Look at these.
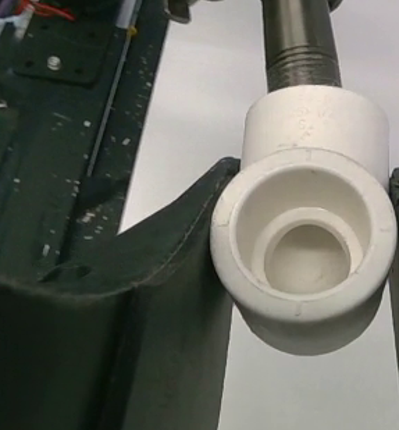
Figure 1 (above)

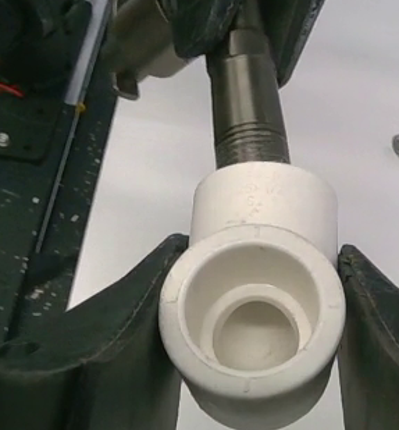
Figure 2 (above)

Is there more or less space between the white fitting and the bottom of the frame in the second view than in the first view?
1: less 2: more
1
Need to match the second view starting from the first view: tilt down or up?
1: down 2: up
2
